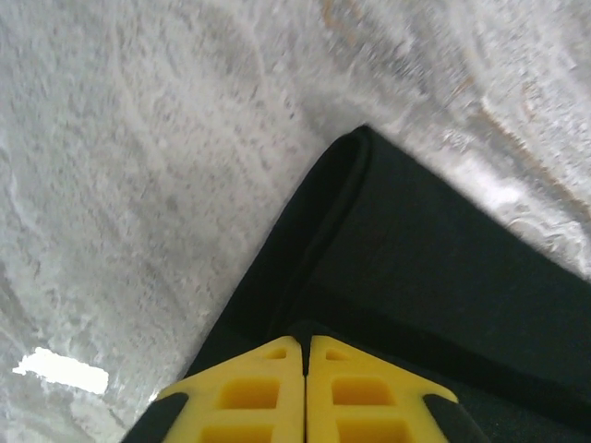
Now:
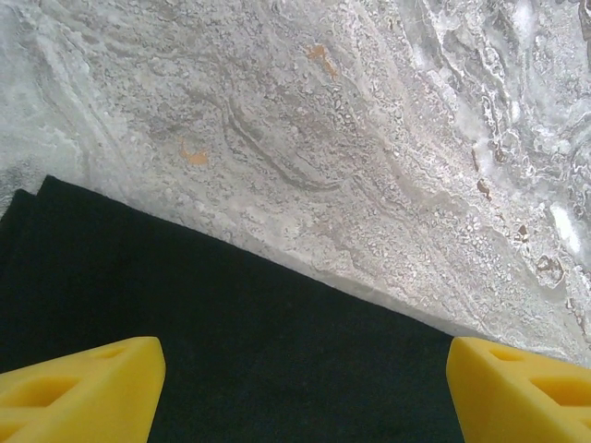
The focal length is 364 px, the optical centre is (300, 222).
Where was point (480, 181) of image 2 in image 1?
out of view
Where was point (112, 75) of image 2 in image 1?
out of view
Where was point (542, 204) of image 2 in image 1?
out of view
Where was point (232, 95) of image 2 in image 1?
out of view
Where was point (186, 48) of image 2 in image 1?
out of view
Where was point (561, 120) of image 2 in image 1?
out of view
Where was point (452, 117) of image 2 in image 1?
out of view
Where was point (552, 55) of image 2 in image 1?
out of view
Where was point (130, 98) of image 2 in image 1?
out of view
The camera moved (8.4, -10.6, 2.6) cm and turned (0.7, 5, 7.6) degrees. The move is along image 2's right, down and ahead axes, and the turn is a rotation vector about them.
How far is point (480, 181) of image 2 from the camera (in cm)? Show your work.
Match in image 1: out of view, so can't triangulate
Depth ≈ 17.0 cm
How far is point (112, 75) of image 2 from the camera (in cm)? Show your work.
Match in image 1: out of view, so can't triangulate
Depth ≈ 11.2 cm
